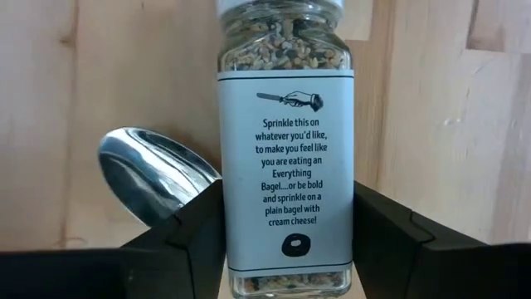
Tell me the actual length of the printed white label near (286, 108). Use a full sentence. The object referred to as the printed white label near (286, 108) is roughly 2.5 inches long.
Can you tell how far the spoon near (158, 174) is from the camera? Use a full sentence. The distance from the camera to the spoon near (158, 174) is 4.4 inches.
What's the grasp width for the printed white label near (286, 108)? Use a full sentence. The printed white label near (286, 108) is roughly 1.6 inches across.
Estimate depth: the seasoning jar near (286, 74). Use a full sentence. Along the camera's viewing axis, the seasoning jar near (286, 74) is 3.2 inches out.
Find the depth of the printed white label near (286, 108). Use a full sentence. The printed white label near (286, 108) is at a depth of 3.2 inches.
